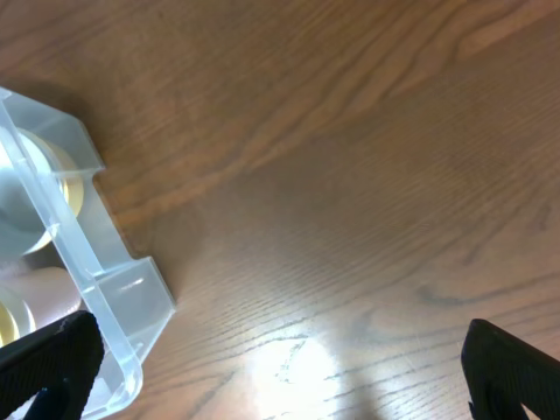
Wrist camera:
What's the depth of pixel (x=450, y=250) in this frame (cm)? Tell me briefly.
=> Maybe 36.9 cm.
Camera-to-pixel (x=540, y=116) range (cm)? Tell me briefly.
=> 34.9 cm, roughly.
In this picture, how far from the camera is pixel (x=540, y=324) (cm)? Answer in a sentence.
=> It's about 37.0 cm away.
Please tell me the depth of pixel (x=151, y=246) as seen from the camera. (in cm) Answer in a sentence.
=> It's 39.6 cm away.
